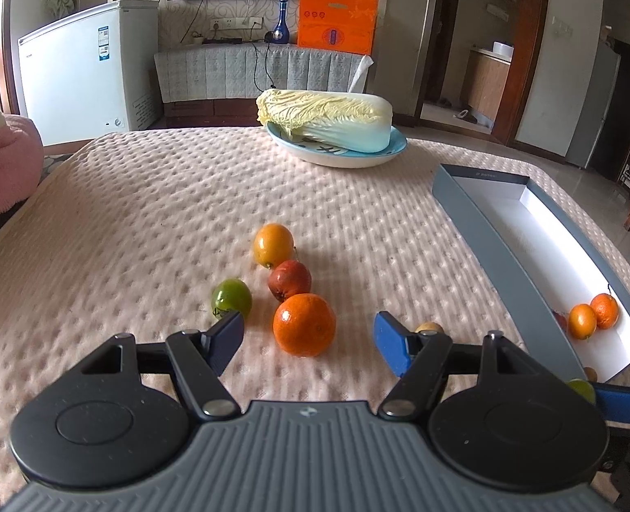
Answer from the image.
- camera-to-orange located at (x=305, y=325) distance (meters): 0.171
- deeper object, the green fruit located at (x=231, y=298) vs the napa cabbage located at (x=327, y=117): napa cabbage
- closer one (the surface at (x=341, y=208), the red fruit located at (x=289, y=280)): red fruit located at (x=289, y=280)
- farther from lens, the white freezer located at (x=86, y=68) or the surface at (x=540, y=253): white freezer located at (x=86, y=68)
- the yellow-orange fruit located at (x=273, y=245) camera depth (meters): 0.227
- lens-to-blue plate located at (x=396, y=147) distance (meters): 0.394
